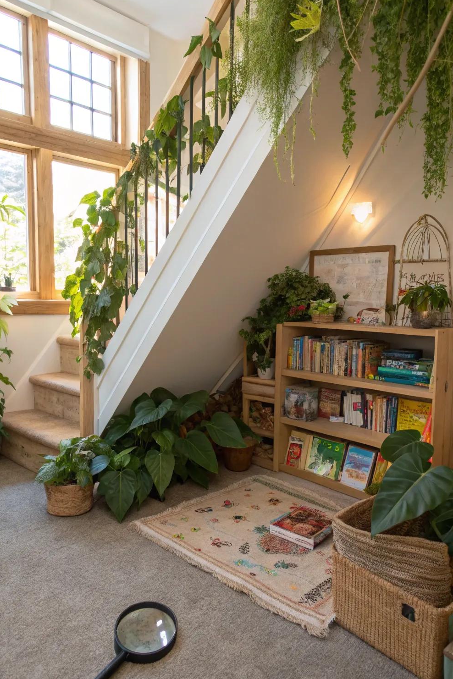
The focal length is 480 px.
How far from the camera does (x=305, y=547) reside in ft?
7.06

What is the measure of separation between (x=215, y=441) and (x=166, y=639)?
4.08 ft

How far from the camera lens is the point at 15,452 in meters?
3.20

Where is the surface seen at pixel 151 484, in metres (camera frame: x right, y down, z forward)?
(-0.39, 0.76, 2.51)

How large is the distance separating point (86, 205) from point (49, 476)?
100 inches

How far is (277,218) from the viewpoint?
261cm

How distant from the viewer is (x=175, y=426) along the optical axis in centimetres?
284

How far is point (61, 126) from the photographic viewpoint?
12.8ft

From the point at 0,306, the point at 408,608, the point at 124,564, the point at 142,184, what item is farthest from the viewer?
the point at 0,306

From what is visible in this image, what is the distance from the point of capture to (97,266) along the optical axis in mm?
2659

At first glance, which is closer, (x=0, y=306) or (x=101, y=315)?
(x=101, y=315)

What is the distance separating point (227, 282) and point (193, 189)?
56 cm

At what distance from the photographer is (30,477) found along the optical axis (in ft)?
9.82

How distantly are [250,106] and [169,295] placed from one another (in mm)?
988

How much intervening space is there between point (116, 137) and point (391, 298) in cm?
289

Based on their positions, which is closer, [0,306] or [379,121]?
[379,121]

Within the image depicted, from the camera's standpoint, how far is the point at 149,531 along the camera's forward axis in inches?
89.2

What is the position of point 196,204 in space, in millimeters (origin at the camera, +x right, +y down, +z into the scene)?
(-151, -668, 2374)

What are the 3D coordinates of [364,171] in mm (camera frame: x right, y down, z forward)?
(850, -1032, 2957)

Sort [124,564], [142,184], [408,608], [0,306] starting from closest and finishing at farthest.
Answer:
1. [408,608]
2. [124,564]
3. [142,184]
4. [0,306]

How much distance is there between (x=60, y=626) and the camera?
164cm

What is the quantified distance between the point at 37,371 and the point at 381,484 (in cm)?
298

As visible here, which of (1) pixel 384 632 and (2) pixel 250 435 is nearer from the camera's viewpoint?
(1) pixel 384 632
